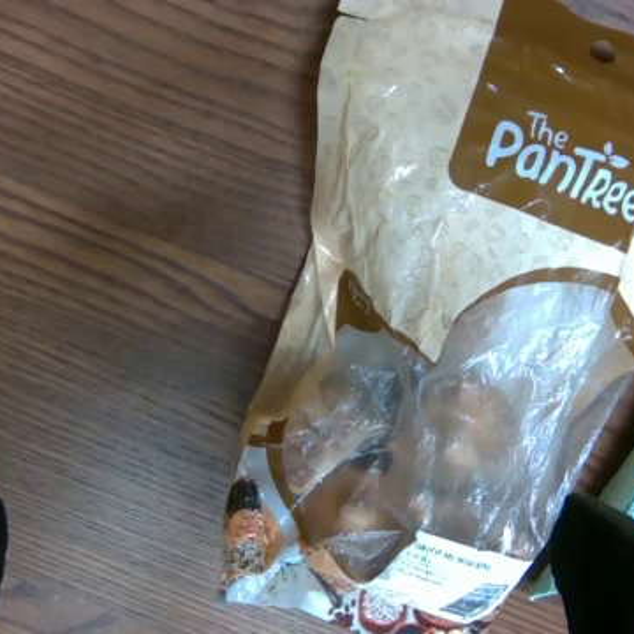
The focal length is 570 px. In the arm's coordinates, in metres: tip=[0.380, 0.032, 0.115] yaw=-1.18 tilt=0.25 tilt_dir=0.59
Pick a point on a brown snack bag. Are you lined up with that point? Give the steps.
Brown snack bag: at (553, 168)
Where the gripper would land: (281, 347)
Error right in the picture ≈ 0.075 m
Error up in the picture ≈ 0.062 m
Picture right, in the arm's axes = (cos(yaw), sin(yaw)) = (cos(-1.18), sin(-1.18)) = (0.381, -0.925)
Picture up, in the arm's axes = (-sin(yaw), cos(yaw)) = (0.925, 0.381)
Move = error right × picture right + error up × picture up = 0.075 × (0.381, -0.925) + 0.062 × (0.925, 0.381) = (0.086, -0.046) m
Goal = tip + move = (0.380, 0.032) + (0.086, -0.046) = (0.466, -0.014) m
Length of the move = √(0.086² + (-0.046)²) = 0.098 m
Lined up (within 0.02 m)? 0.098 ≥ 0.02, so no
